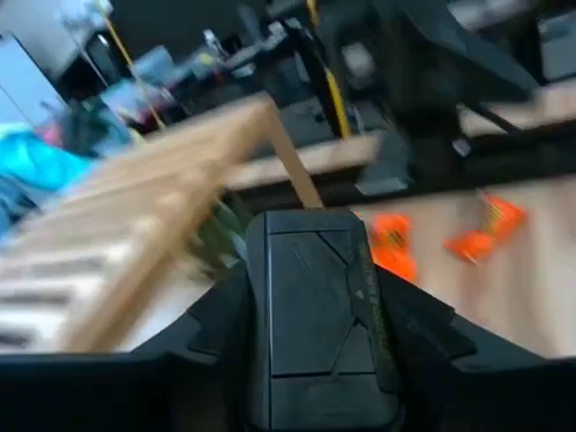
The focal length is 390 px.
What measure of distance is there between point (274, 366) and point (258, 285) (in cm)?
2.0

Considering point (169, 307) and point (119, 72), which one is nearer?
point (169, 307)

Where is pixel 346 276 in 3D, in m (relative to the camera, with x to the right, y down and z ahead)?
(0.014, 0.014, 0.093)

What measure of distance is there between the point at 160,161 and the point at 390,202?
244 millimetres

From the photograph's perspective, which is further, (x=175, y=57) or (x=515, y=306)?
(x=175, y=57)

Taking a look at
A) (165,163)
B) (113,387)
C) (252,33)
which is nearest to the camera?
(113,387)

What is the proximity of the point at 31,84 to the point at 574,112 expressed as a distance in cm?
438.7

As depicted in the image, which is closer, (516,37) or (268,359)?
(268,359)

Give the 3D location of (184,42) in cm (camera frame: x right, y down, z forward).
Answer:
(-83.5, -138.8, 306.9)

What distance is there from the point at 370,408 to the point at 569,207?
331mm

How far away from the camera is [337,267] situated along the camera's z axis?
0.10 meters

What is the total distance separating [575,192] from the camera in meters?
0.33

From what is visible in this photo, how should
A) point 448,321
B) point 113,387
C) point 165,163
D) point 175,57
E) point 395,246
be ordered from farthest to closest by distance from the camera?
point 175,57, point 395,246, point 165,163, point 448,321, point 113,387

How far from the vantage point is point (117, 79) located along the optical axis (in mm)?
3567

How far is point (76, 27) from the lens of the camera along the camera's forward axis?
3289 mm

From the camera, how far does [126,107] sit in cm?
198.0

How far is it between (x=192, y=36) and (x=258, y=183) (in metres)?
2.92

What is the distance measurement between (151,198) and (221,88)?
1.63 metres

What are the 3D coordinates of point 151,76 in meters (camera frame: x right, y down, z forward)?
(-0.833, -0.852, 2.326)

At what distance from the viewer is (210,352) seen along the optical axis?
0.201 feet

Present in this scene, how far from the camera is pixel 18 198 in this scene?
1.00m

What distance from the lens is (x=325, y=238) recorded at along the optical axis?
0.331ft

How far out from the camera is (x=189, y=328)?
69mm
